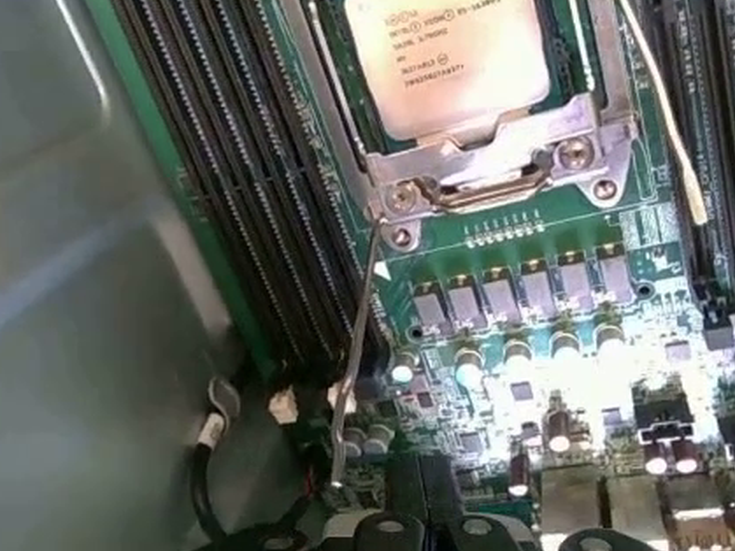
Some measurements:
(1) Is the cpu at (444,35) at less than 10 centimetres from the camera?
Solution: No.
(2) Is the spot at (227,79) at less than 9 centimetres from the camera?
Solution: No.
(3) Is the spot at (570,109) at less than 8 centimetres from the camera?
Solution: No.
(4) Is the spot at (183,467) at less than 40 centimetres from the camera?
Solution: Yes.
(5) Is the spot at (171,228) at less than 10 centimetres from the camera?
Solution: No.
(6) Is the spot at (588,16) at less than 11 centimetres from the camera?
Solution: No.
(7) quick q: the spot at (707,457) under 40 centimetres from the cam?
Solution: Yes.
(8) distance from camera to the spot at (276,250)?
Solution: Maybe 20.7 centimetres.
